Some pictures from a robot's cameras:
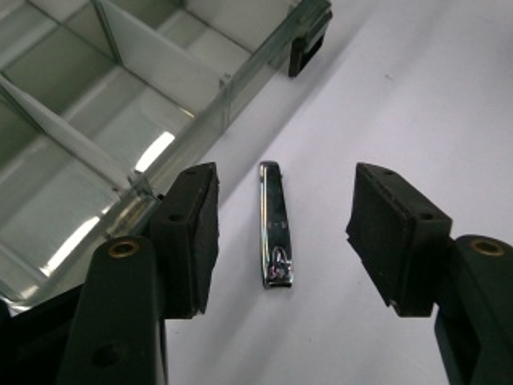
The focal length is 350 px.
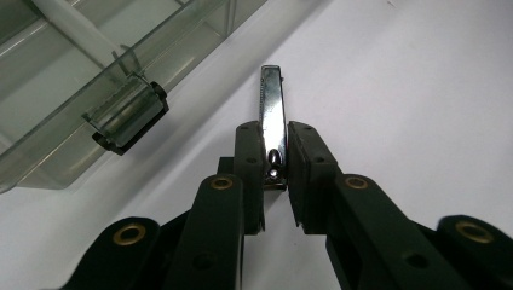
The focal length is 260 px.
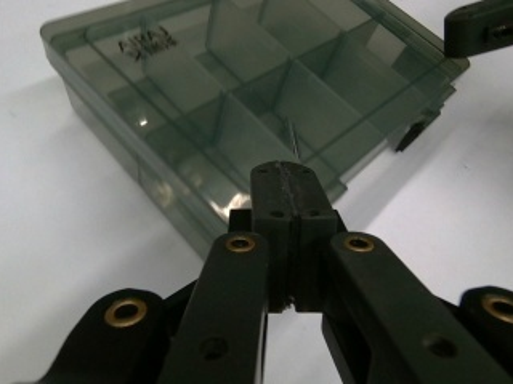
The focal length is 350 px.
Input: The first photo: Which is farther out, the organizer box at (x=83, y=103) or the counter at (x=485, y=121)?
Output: the counter
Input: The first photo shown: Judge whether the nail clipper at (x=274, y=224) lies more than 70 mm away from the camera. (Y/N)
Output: Y
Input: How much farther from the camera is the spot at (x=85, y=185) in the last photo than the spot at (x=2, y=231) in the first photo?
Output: 24 mm
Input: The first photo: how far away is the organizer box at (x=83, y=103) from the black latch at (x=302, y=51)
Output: roughly 105 mm
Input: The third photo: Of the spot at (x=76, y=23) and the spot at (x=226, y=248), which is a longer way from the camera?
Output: the spot at (x=76, y=23)
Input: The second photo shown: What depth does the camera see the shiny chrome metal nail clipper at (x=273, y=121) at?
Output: roughly 103 mm
